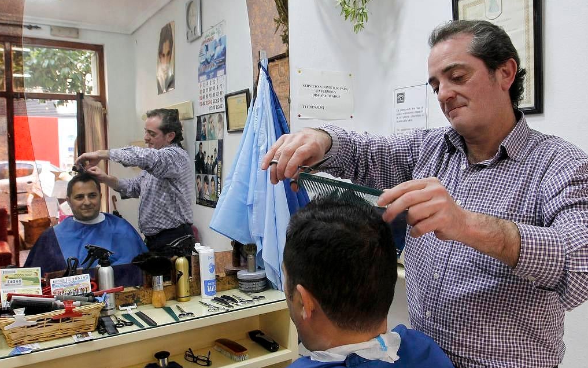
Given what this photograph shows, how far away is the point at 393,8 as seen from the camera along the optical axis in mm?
2344

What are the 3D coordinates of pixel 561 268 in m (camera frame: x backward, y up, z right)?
(-1.02, -0.18, 0.56)

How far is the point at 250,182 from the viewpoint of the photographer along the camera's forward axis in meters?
2.43

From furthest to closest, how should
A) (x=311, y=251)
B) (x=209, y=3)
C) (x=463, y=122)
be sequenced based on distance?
(x=209, y=3) → (x=463, y=122) → (x=311, y=251)

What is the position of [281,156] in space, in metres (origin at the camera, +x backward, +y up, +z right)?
(-1.30, 0.07, -0.03)

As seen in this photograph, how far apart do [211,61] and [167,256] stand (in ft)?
3.21

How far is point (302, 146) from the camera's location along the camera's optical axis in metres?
1.34

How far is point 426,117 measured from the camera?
2.20 meters

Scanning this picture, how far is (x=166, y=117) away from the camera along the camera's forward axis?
2.35 meters

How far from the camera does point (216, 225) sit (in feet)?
7.91

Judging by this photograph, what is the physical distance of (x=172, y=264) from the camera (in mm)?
2307

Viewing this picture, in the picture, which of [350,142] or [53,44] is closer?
[350,142]

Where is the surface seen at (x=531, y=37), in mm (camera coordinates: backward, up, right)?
(-1798, 520, 848)

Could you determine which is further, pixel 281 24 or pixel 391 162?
pixel 281 24

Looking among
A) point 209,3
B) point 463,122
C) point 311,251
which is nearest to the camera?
point 311,251

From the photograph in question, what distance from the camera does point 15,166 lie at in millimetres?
1969

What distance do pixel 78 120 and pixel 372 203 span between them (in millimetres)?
1468

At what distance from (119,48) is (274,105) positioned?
0.75 m

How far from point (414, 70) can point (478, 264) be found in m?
1.22

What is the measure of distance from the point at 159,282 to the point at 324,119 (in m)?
1.14

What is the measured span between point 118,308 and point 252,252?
2.25 ft

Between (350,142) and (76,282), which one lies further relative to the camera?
(76,282)

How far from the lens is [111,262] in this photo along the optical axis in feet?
7.14
